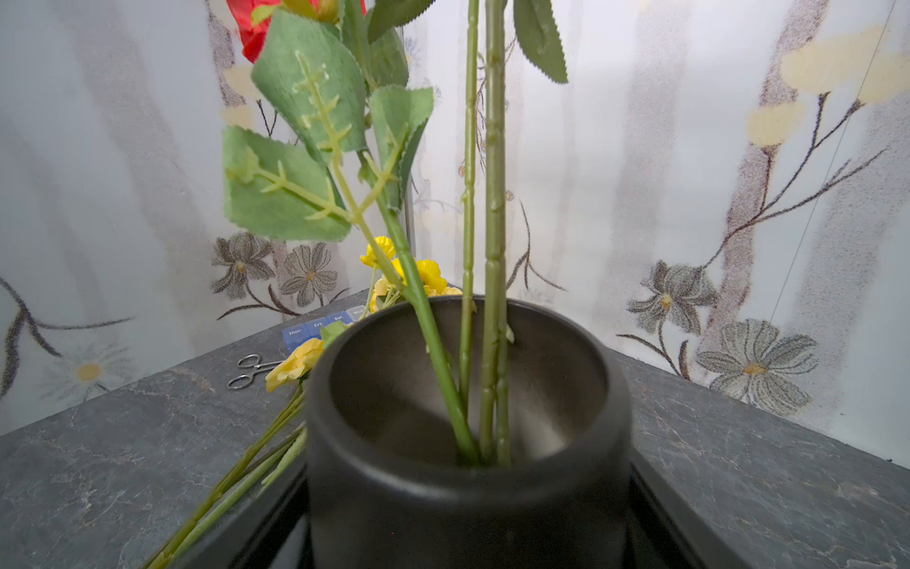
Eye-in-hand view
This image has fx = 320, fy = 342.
**Sideways move to line up with the big green leaf at (273, 214), please. No need to be exact.**
Maybe 5 centimetres to the left.

**3.6 centimetres forward along the gripper axis — would that still leave it short of the big green leaf at (273, 214)?**
no

